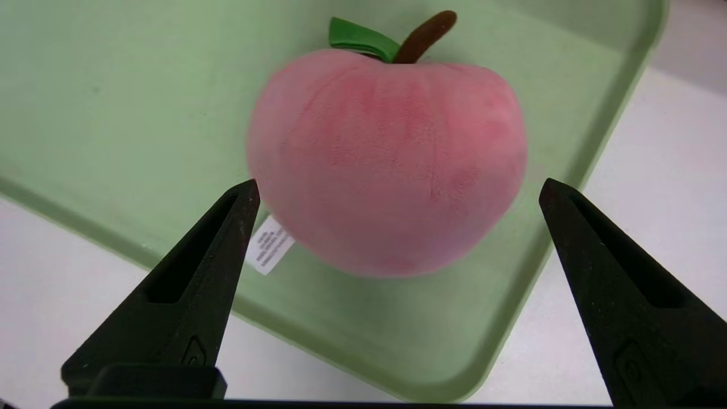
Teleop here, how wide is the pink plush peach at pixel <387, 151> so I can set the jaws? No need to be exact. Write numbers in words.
one hundred eleven millimetres
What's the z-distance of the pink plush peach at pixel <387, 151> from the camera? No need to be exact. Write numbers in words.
one hundred twenty-eight millimetres
